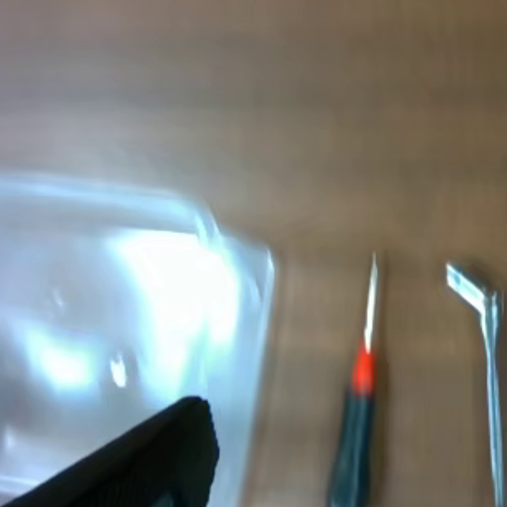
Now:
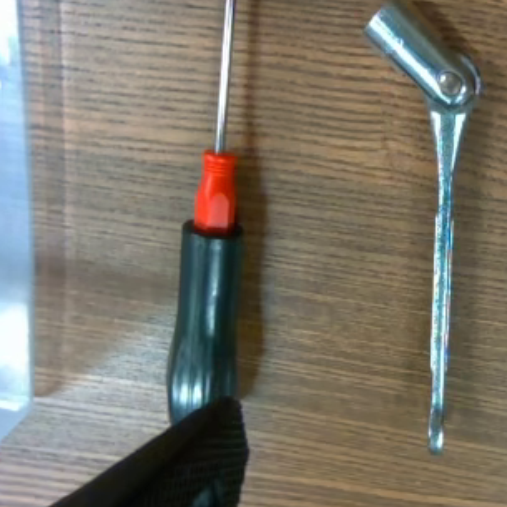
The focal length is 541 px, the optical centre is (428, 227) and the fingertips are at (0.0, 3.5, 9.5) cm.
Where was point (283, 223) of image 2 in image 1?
[399, 392]
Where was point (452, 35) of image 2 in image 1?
[485, 277]
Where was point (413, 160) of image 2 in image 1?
[472, 350]
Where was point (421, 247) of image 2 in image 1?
[480, 402]
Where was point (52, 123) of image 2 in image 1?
[276, 341]
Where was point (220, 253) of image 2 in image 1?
[366, 406]
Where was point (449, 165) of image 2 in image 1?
[492, 341]
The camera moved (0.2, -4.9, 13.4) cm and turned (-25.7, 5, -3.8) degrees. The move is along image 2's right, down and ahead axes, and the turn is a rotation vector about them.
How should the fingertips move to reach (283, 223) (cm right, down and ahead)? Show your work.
Match in image 1: (399, 392)
Lens distortion: small
Corrected for the turn = (399, 392) rotated by (25.7, -5, 3.8) degrees = (350, 140)
Disparity in y = 140 - 223 = -83 px
Pixels from centre = 140 - 227 = -87 px
Depth = (focal length × move down - pixels from centre × move ahead) / disparity = (541 × (-4.9) - (-87) × 13.4) / (-83) = (-2650.9 - (-1165.8)) / (-83) = -1485.1 / (-83) = 17.9 cm
Right of the camera = (x - centre x) × depth / focal length = (283 - 428) × 17.9 / 541 = -4.8 cm
Down from the camera = (y - centre y) × depth / focal length = (223 - 227) × 17.9 / 541 = -0.1 cm
Offset = (right, down, depth) - fingertips = (-4.8, -0.1, 17.9) - (0.0, 3.5, 9.5) = (-4.8, -3.6, 8.4) cm
Would the fingertips close on that exact spot? no
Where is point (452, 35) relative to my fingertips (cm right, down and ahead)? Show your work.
Match in image 1: (485, 277)
Lens distortion: small
Corrected for the turn = (485, 277) rotated by (25.7, -5, 3.8) degrees = (444, 28)
Disparity in x = 444 - 452 = -8 px, too small to triangulate
Depth ≈ 15.6 cm
Right of the camera = (x - centre x) × depth / focal length = (452 - 428) × 15.6 / 541 = 0.7 cm
Down from the camera = (y - centre y) × depth / focal length = (35 - 227) × 15.6 / 541 = -5.5 cm
Offset = (right, down, depth) - fingertips = (0.7, -5.5, 15.6) - (0.0, 3.5, 9.5) = (0.7, -9.0, 6.1) cm
Would the fingertips close on that exact spot? no
